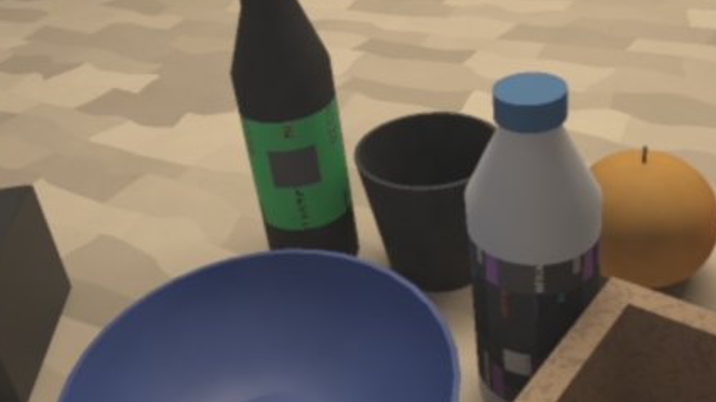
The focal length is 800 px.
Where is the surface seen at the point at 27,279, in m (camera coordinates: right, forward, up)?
(-0.196, 0.466, -0.046)

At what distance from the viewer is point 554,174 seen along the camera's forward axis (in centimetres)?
33.0

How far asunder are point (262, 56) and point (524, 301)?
19.1cm

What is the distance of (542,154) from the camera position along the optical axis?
32.8 cm

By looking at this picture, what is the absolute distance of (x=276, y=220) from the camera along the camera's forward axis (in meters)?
0.493

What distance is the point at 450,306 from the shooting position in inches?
18.85

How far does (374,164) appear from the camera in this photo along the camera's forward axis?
495mm

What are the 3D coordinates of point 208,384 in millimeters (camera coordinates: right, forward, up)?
(-81, 434, -98)

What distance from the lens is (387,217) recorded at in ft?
1.513

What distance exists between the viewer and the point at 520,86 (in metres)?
0.330

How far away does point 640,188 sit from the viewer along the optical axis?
434 mm

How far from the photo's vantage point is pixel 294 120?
17.70 inches

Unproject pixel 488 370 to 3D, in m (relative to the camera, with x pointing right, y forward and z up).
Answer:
(0.062, 0.397, -0.081)
